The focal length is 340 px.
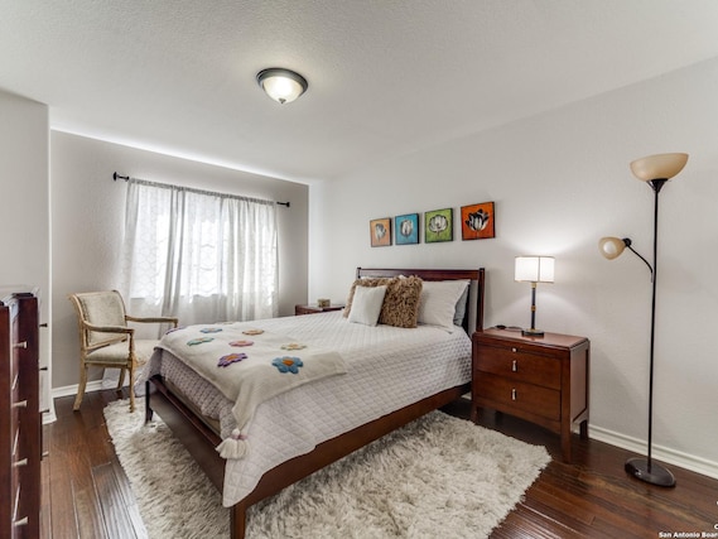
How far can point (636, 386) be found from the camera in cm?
229

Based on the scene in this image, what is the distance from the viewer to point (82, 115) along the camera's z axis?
2.91 m

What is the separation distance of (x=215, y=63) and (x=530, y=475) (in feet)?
10.3

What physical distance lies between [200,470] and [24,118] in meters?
2.90

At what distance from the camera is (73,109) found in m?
2.79

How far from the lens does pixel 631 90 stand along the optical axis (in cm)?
233

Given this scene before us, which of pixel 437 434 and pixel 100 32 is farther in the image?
pixel 437 434

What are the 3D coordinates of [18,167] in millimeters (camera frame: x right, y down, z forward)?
(-2580, -775, 2622)

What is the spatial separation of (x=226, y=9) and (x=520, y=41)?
1584mm

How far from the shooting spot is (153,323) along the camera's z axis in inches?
144

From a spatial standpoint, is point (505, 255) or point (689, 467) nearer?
point (689, 467)

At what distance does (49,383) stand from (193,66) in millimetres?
2652

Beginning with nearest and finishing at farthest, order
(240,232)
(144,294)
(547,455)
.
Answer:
(547,455) → (144,294) → (240,232)

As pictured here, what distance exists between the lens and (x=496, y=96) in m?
2.54

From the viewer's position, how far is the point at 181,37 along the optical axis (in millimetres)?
1913

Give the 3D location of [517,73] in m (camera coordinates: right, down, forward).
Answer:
(1.05, -1.29, 2.24)

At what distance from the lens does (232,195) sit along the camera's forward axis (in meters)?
4.32

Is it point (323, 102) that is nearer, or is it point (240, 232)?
point (323, 102)

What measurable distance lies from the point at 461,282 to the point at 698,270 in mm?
1556

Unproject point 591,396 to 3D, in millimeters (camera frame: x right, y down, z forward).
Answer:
(1707, 936, 2480)

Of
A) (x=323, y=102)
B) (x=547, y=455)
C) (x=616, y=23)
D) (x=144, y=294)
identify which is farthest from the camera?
(x=144, y=294)

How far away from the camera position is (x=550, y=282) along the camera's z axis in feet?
8.17

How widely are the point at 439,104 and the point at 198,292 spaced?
3290 millimetres
